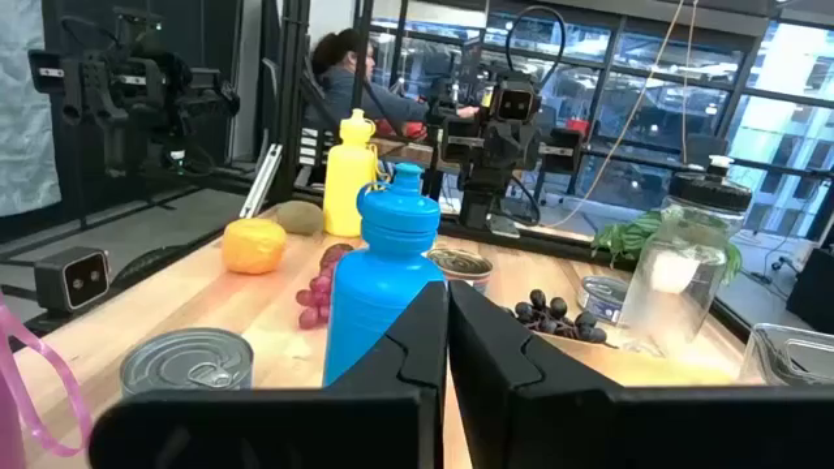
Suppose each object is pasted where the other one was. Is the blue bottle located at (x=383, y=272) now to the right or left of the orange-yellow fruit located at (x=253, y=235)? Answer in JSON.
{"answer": "left"}

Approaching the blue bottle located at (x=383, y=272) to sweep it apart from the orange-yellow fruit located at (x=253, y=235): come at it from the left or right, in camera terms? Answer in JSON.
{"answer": "left"}

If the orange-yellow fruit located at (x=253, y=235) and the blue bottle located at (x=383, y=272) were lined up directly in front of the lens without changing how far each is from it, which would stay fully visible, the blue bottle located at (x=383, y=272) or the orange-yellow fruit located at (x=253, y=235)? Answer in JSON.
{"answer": "the blue bottle"}

